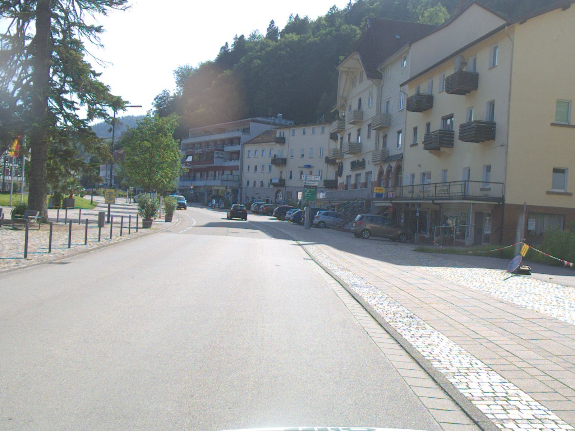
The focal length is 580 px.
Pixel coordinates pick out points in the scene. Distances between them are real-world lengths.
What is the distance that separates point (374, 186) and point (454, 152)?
59.9 ft

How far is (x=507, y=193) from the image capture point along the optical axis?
32251 millimetres

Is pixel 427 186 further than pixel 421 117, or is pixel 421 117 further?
pixel 421 117

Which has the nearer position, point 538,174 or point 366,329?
point 366,329

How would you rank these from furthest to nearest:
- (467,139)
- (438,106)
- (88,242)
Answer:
1. (438,106)
2. (467,139)
3. (88,242)

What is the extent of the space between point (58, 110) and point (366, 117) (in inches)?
1486

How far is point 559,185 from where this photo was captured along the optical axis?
110ft

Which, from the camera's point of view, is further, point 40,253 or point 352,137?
point 352,137

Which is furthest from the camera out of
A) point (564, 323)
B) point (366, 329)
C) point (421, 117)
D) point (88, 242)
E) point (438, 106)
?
point (421, 117)

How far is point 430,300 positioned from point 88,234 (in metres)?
18.7

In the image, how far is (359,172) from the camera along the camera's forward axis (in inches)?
2479

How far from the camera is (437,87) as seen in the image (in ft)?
141

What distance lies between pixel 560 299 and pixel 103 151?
2437cm

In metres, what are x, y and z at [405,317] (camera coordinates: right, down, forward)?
(1.82, 1.49, 8.89)

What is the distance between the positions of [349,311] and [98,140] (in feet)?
70.1

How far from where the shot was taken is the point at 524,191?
3234 centimetres

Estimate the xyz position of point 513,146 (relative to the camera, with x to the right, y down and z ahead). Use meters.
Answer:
(12.81, -3.72, 32.66)

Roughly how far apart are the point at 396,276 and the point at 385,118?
40.8 m

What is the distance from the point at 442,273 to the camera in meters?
16.1

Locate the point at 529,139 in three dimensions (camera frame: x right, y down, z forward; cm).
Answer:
(1383, -411, 3279)

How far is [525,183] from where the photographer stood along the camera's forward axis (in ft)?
108

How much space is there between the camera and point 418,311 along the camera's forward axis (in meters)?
9.57

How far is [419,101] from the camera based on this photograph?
43604 mm
